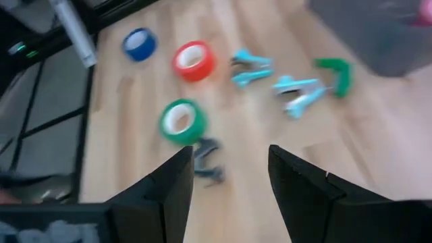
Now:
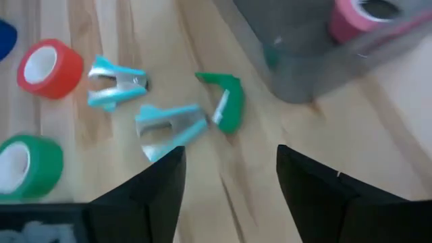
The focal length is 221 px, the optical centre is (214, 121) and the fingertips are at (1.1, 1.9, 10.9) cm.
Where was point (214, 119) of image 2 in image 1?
[331, 87]
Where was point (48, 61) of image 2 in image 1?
[196, 54]
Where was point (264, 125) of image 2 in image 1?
[368, 92]
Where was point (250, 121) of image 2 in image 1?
[356, 89]
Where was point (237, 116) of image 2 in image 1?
[348, 86]
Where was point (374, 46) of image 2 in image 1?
out of view
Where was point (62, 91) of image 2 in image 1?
[203, 75]
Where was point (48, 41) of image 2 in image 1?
[195, 42]
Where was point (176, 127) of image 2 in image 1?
[306, 92]
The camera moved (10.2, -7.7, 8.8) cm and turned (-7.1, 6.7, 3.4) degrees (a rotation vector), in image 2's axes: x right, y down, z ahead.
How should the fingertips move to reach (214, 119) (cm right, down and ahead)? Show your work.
Same point in image 1: (331, 87)
Lens distortion: small
Without the rotation = (331, 87) rotated by (7.1, -6.7, -3.4) degrees = (300, 55)
Parallax in x = 300 - 214 = 86 px
Pixels from centre = 300 - 214 = 86 px
Depth = (focal length * move right - pixels from centre * move ahead) / parallax = (221 * 10.2 - 86 * 8.8) / 86 = (2254.2 - 756.8) / 86 = 1497.4 / 86 = 17.4 cm
Right of the camera = (x - centre x) * depth / focal length = (214 - 214) * 17.4 / 221 = 0.0 cm
Down from the camera = (y - centre y) * depth / focal length = (119 - 121) * 17.4 / 221 = -0.2 cm
From the fingertips = (right, down, depth) - fingertips = (0.0, -0.2, 17.4) - (1.1, 1.9, 10.9) = (-1.1, -2.1, 6.5) cm
Would the fingertips close on that exact spot? no
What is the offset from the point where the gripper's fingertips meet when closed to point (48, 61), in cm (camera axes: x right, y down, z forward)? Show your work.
Same point in image 1: (196, 54)
Lens distortion: small
Without the rotation = (196, 54) rotated by (7.1, -6.7, -3.4) degrees = (163, 23)
Parallax in x = 163 - 48 = 115 px
Pixels from centre = 163 - 214 = -51 px
Depth = (focal length * move right - pixels from centre * move ahead) / parallax = (221 * 10.2 - (-51) * 8.8) / 115 = (2254.2 - (-448.8)) / 115 = 2703 / 115 = 23.5 cm
Right of the camera: about -17.9 cm
Down from the camera: about -6.5 cm
From the fingertips = (right, down, depth) - fingertips = (-17.9, -6.5, 23.5) - (1.1, 1.9, 10.9) = (-19.0, -8.4, 12.6) cm
Would the fingertips close on that exact spot? no
